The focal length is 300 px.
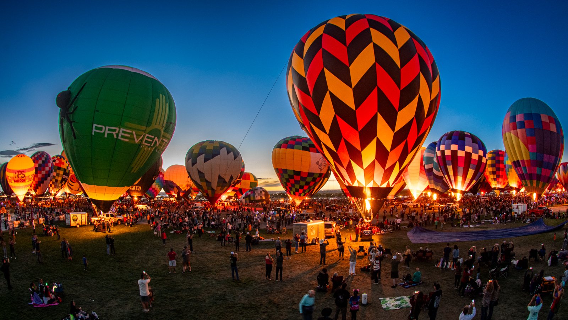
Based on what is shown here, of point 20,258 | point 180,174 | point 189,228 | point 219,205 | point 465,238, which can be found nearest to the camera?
point 20,258

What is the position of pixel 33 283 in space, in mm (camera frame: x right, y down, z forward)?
(-7244, 3563, 8672)

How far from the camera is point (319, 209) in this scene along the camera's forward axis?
40.2m

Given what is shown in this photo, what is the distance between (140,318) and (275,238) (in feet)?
37.6

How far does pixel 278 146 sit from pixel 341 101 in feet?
57.6

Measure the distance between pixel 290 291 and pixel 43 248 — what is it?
1280cm

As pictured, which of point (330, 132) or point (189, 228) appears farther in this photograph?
point (189, 228)

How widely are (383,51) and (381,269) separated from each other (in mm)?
8665

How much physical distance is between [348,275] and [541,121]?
23996mm

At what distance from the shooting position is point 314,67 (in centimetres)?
1349

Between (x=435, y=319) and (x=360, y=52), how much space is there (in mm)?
9995

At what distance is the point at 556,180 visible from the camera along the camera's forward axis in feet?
202

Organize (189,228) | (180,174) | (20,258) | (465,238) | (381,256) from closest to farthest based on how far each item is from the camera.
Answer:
(381,256)
(20,258)
(465,238)
(189,228)
(180,174)

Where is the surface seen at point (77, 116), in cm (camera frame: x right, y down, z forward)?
(-1025, -216, 1489)

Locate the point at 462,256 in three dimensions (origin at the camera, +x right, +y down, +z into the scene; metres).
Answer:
(6.93, 3.74, 11.63)

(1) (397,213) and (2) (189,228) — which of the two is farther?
(1) (397,213)

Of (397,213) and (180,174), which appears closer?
(397,213)

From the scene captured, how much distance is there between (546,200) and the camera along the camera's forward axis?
3694 centimetres

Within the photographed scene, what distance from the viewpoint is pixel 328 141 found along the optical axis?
1396 centimetres

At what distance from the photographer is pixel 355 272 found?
10.3 metres

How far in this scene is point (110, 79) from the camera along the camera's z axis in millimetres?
15484

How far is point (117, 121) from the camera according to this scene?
15.1 meters

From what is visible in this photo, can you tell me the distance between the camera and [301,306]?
587cm
